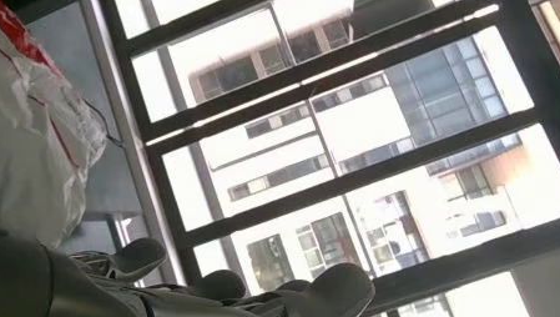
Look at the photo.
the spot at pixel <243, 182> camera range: 9 feet.
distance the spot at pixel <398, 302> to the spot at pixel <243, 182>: 3 feet.
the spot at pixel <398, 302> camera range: 8 feet.
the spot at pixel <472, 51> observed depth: 9 feet.
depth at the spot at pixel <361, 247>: 9 feet.
